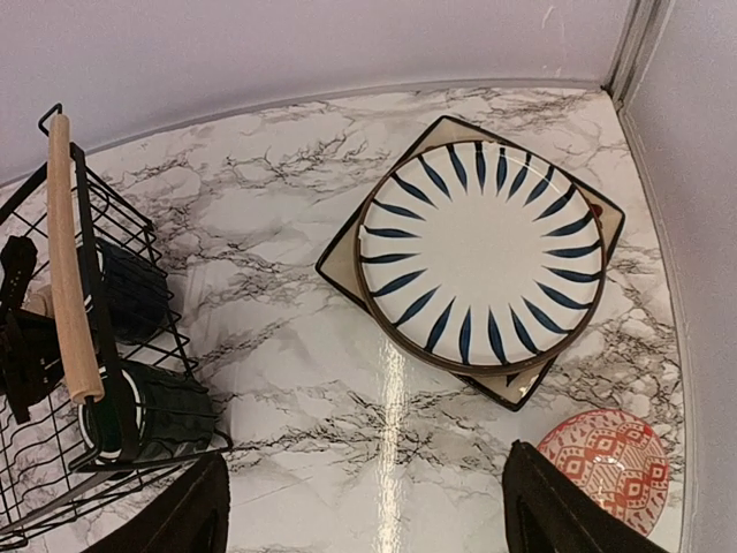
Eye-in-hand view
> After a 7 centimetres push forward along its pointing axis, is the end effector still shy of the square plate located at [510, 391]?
yes
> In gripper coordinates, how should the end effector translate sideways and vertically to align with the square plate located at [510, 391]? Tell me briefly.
Go 11.6 centimetres right and 11.5 centimetres down.
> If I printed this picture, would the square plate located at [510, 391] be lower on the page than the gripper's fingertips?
No.
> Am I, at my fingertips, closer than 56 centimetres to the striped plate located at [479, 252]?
yes
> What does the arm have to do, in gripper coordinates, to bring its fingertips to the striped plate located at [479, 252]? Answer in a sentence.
Move the gripper 9.8 centimetres right, 3.4 centimetres down and 22.6 centimetres forward.
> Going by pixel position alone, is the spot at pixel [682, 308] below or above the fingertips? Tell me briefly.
The spot at pixel [682, 308] appears above the fingertips in the photo.
